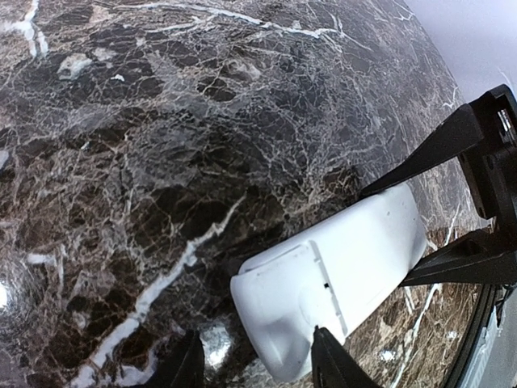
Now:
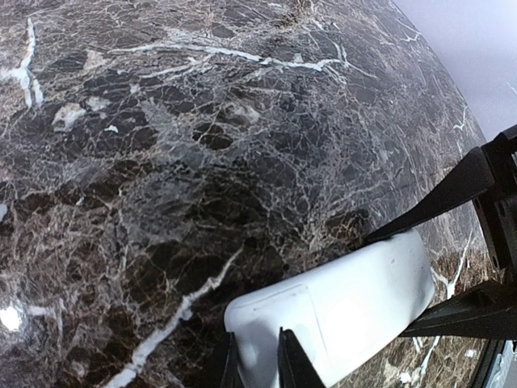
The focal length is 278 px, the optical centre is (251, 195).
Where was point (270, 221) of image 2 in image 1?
[271, 172]
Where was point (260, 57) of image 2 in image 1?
[261, 21]
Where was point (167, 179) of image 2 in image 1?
[173, 126]
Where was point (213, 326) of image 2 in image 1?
[217, 273]
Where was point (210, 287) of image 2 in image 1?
[214, 232]
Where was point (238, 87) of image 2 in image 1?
[240, 46]
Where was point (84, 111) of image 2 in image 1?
[90, 61]
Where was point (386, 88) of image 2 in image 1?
[380, 60]
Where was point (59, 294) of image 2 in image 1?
[61, 240]
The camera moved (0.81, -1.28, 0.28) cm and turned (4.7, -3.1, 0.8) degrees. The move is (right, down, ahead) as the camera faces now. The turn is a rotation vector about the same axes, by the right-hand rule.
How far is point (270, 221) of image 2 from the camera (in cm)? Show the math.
Match in image 1: (271, 172)
Lens distortion: small
Without the rotation = (271, 172) rotated by (-4.7, 3.1, -0.8) degrees = (286, 194)
Shift in y = 194 - 221 = -27 px
Pixels from centre = 194 - 195 = -1 px
Depth = (focal length × move down - pixels from centre × move ahead) / shift = (278 × (-1.28) - (-1) × 0.28) / (-27) = (-355.84 - (-0.28)) / (-27) = -355.56 / (-27) = 13.2 cm
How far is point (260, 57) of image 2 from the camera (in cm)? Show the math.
Match in image 1: (261, 21)
Lens distortion: too large to triangulate
Estimated depth ≈ 16.7 cm
